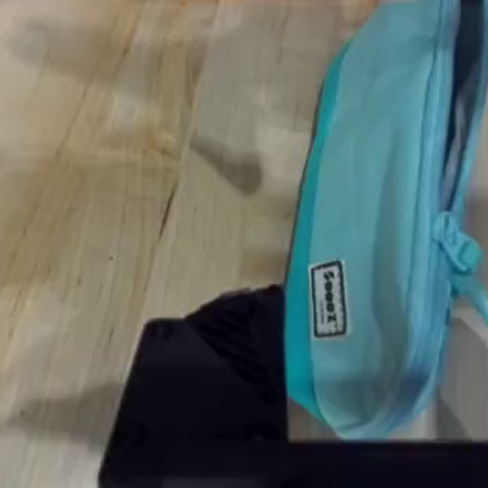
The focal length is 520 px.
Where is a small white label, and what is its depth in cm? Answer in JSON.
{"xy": [325, 297], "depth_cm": 22.3}
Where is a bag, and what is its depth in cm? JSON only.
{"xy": [396, 213], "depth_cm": 20.1}
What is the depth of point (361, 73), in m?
0.26
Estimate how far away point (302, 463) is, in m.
0.10
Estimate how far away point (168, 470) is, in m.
0.11
